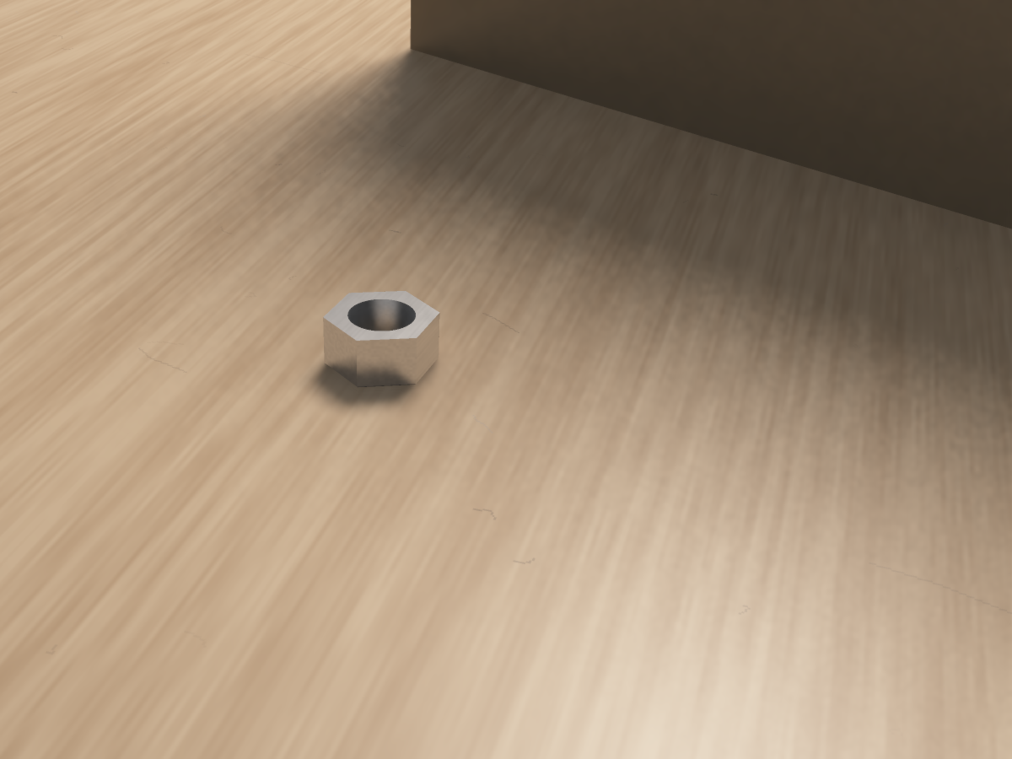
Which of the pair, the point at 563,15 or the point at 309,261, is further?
the point at 563,15

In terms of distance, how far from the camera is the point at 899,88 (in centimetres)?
33.3

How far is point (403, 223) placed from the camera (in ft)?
1.030

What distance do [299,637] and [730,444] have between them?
0.292ft

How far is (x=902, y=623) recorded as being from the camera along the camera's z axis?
0.198 m

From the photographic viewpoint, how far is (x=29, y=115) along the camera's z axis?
1.195ft

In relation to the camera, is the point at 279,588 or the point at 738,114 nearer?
the point at 279,588

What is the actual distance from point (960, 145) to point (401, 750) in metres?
0.227

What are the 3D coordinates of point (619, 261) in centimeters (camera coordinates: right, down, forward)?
(2.6, -2.7, 30.2)

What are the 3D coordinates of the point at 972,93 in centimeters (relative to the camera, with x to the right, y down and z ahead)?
(11.3, -6.9, 32.2)

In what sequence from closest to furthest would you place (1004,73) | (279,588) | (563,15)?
(279,588) < (1004,73) < (563,15)

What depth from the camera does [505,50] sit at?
40.8cm

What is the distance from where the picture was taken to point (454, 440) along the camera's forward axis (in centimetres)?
23.5

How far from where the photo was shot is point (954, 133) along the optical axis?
0.328m

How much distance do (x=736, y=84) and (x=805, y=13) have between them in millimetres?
29

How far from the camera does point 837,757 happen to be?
17.5 cm

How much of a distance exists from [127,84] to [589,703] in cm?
27.5
